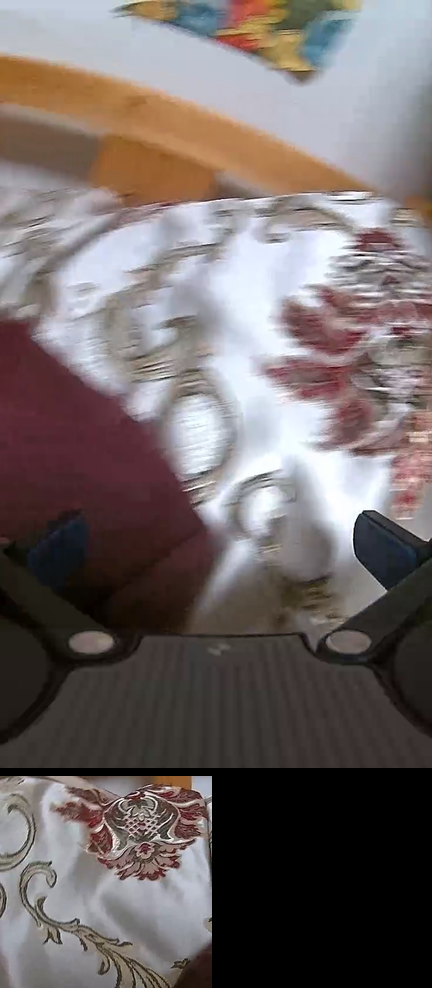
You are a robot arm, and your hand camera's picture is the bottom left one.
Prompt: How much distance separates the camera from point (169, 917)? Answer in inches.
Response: 7.9 in.

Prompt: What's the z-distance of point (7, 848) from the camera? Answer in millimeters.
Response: 225 mm.

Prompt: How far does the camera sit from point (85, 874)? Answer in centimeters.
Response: 23.6 cm.

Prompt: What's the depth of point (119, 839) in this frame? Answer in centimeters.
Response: 26.2 cm.

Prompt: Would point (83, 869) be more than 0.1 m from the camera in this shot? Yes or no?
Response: Yes.

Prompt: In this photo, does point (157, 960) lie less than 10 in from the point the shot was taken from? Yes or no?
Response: Yes.

